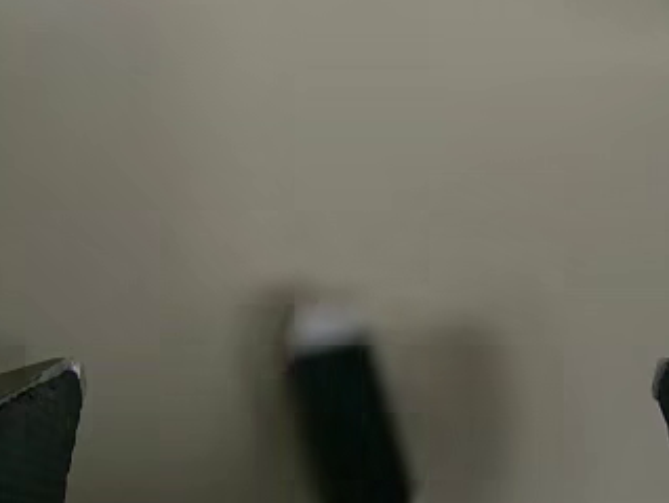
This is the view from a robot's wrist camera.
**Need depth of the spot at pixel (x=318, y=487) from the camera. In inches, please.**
5 inches

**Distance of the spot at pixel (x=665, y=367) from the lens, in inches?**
4 inches

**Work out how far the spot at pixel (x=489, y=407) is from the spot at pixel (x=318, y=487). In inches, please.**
1 inch

